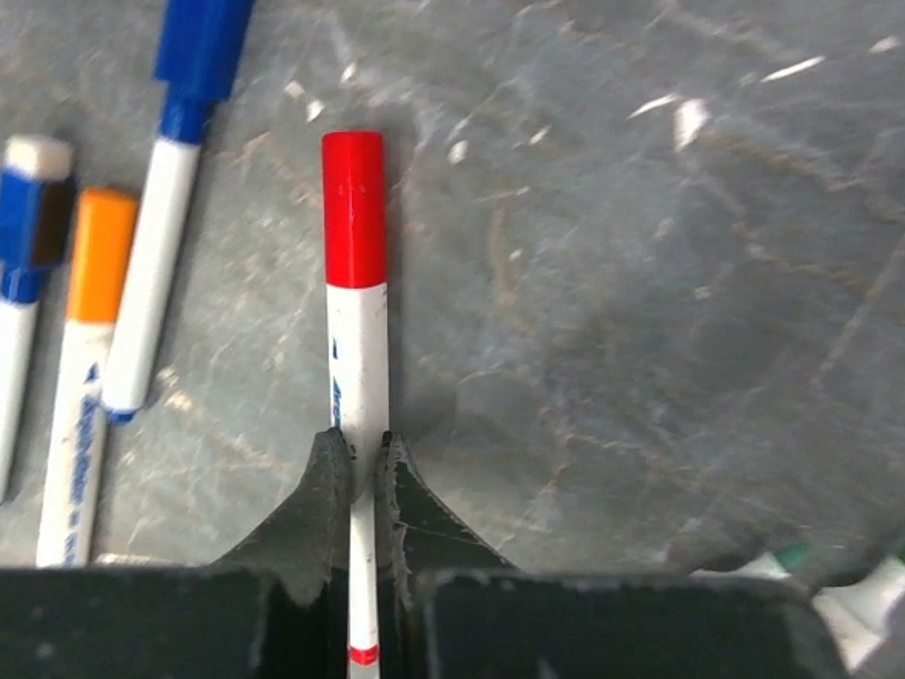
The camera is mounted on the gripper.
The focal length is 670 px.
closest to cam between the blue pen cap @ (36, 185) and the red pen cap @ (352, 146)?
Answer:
the red pen cap
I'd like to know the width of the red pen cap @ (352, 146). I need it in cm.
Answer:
around 1.2cm
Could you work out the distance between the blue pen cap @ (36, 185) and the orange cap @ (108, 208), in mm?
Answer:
around 17mm
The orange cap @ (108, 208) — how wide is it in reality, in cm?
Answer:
around 1.2cm
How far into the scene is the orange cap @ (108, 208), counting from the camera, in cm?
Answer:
around 14.9cm
